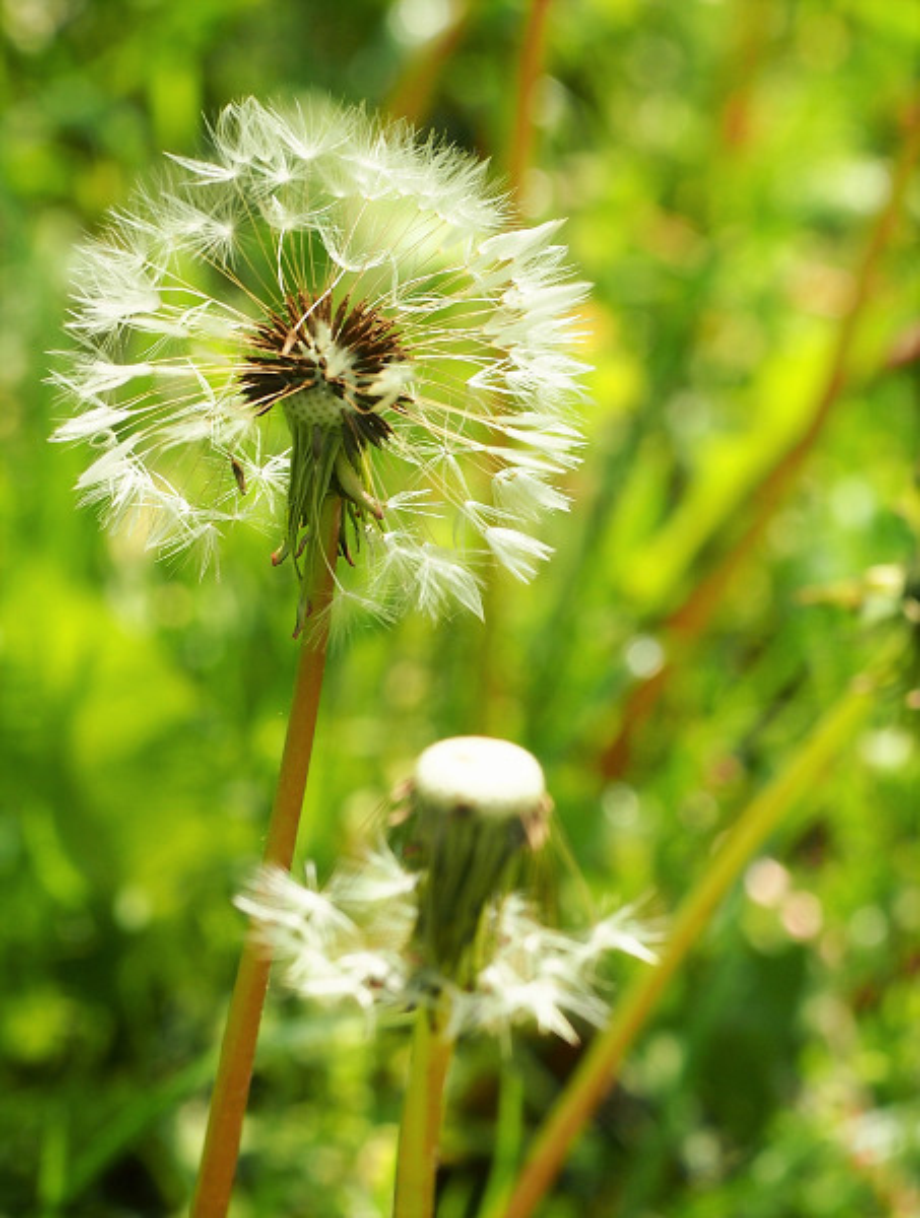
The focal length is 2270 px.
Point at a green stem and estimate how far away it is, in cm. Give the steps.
Location: (679, 944)
Edge pixels: (504, 1216), (866, 677)
Size in pixels = √((866 − 504)² + (1216 − 677)²) = 649 px
Actual size ≈ 6.0 cm
Distance from the camera = focal length × actual size / size in pixels = 2270 × 6.0 / 649 = 21.0 cm
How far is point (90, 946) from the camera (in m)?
0.27
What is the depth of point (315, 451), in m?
0.15
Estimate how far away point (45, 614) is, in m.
0.25
